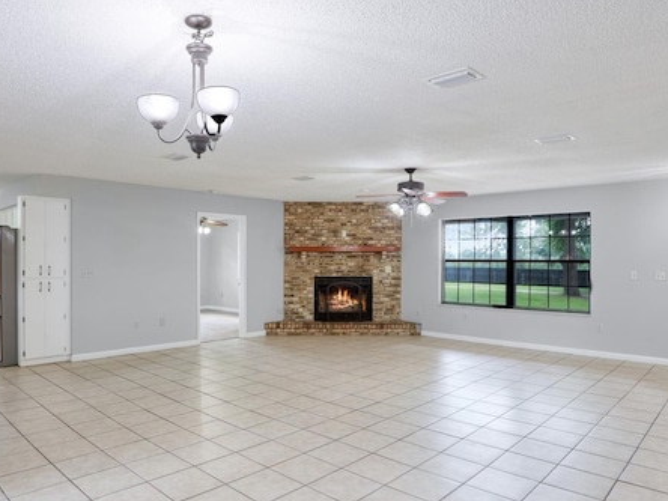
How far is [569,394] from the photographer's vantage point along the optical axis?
203 inches

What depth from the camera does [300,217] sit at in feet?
29.9

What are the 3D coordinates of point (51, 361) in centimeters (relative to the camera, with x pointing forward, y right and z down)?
(617, -374, 148)

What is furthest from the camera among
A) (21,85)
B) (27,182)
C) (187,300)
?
(187,300)

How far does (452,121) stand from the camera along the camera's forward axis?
3.91 metres

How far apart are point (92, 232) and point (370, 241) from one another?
4796 mm

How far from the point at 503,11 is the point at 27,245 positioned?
20.0 ft

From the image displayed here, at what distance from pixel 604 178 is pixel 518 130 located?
3.11 m

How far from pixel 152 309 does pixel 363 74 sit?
5472mm

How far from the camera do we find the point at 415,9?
2.19m

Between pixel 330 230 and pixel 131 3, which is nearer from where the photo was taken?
pixel 131 3

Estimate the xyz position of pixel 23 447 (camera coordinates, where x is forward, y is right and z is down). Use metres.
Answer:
(3.36, -2.26, 1.43)

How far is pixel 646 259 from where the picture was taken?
6.88m

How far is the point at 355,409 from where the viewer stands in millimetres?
4473

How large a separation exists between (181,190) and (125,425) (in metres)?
4.43

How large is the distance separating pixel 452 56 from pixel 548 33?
18.3 inches

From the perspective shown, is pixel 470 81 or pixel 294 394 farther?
pixel 294 394

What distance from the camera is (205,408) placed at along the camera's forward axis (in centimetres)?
440

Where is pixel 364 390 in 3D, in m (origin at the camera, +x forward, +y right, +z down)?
(5.15, 0.31, 1.47)

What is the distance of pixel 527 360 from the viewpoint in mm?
6851

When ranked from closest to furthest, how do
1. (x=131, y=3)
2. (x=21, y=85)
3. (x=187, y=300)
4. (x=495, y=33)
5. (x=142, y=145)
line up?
1. (x=131, y=3)
2. (x=495, y=33)
3. (x=21, y=85)
4. (x=142, y=145)
5. (x=187, y=300)

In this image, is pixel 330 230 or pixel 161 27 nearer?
pixel 161 27

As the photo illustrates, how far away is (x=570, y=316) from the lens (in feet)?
24.3
